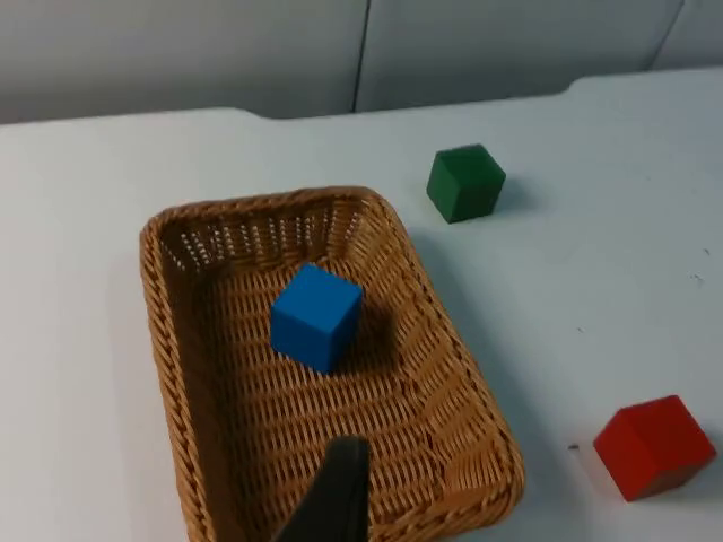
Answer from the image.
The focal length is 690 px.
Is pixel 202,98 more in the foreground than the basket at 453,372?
no
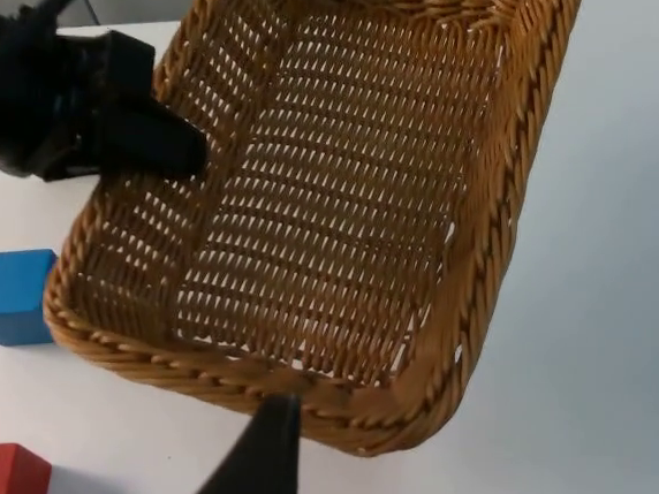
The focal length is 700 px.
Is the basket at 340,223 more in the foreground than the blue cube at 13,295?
yes
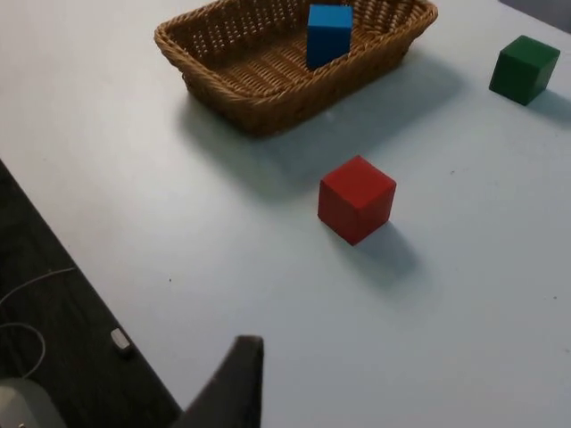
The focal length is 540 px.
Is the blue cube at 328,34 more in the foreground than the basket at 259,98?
no
